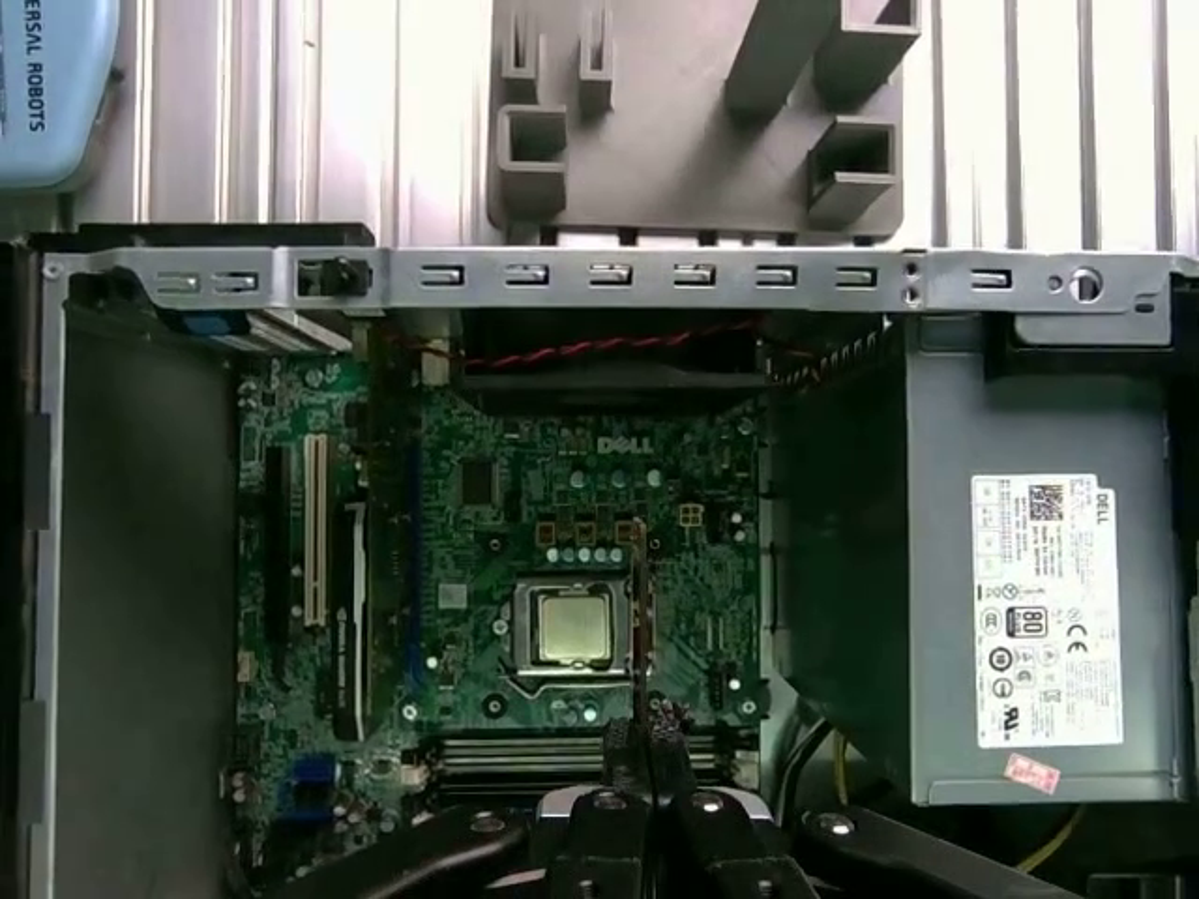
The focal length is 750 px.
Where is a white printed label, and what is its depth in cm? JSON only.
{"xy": [1046, 585], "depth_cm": 21.2}
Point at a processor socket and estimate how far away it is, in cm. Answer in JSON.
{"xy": [568, 617], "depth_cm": 34.3}
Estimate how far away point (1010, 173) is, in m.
0.375
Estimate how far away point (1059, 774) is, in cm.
21.0
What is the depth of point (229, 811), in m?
0.331
